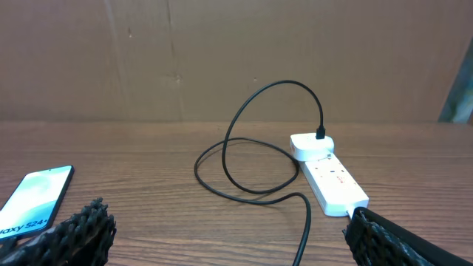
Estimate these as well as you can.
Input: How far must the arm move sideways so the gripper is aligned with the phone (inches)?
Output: 11.7 inches left
